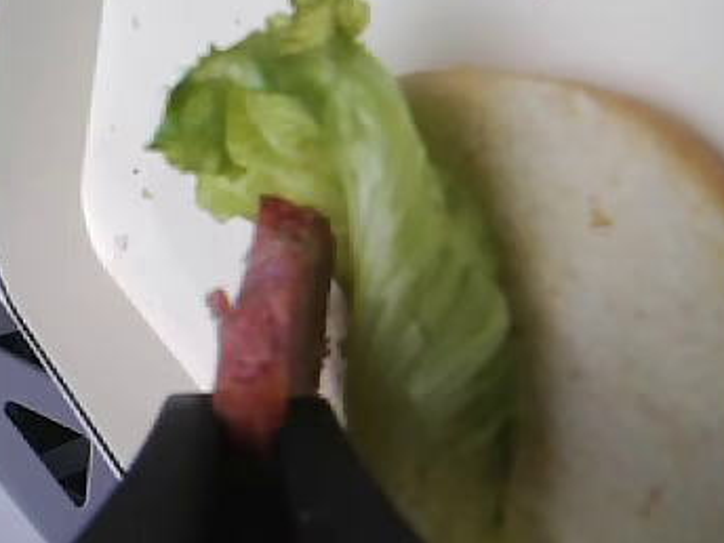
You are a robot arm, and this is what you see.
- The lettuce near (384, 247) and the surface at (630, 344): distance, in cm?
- Roughly 3.2 cm.
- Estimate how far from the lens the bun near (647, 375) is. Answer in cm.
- Roughly 13.1 cm.
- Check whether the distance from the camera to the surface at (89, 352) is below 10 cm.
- No.
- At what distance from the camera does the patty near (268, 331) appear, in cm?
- Roughly 11.2 cm.
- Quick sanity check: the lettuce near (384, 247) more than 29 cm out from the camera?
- No.
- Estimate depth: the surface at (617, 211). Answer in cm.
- Roughly 12.8 cm.
